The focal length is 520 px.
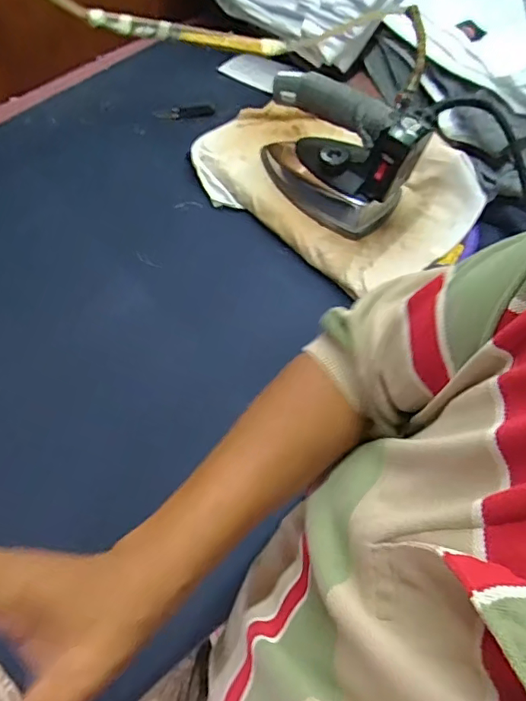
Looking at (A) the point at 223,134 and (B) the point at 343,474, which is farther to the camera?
(A) the point at 223,134

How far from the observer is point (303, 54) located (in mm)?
798

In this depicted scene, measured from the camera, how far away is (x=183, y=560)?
0.864 ft

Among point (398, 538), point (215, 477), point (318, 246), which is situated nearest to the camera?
point (398, 538)

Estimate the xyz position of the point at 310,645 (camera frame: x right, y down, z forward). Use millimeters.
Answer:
(24, 151, 260)

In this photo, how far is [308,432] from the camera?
32.4cm

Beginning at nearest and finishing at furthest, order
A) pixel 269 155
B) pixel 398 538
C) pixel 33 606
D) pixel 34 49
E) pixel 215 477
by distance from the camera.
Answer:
pixel 33 606, pixel 398 538, pixel 215 477, pixel 269 155, pixel 34 49

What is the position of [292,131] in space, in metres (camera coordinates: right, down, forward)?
(0.041, -0.317, 0.775)

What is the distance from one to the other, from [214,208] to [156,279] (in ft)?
0.427

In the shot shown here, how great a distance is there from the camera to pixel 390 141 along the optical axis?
58.2 centimetres

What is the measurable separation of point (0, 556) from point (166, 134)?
0.744 m

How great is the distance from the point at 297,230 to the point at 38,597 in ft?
1.793

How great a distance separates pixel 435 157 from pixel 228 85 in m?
0.366

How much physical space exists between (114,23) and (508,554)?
0.734m

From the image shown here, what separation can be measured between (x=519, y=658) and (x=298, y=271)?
1.809 ft

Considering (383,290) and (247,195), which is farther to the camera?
(247,195)

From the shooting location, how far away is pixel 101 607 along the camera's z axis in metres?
0.223

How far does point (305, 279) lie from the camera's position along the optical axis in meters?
0.652

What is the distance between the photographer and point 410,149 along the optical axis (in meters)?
0.581

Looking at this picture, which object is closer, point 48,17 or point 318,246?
point 318,246

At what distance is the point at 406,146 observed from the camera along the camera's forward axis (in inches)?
22.91

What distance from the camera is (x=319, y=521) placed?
0.305 meters

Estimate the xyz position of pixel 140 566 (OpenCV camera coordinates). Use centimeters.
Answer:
(-6.1, 10.7, 24.9)
